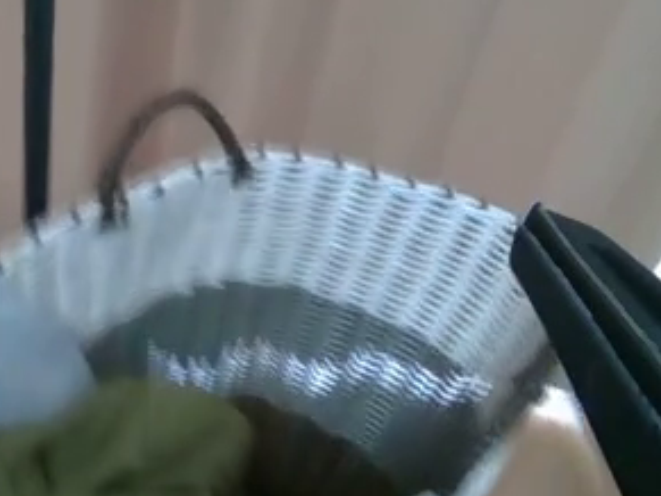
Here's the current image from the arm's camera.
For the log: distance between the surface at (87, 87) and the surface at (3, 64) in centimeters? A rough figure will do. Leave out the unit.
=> 9
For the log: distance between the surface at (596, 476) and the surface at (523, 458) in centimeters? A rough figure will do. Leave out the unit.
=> 9
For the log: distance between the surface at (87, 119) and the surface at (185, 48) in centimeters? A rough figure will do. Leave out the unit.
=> 14
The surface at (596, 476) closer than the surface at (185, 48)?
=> No
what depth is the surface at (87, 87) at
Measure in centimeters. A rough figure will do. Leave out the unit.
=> 79
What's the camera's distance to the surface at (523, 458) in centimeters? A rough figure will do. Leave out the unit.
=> 101
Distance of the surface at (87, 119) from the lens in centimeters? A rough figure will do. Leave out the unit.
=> 82
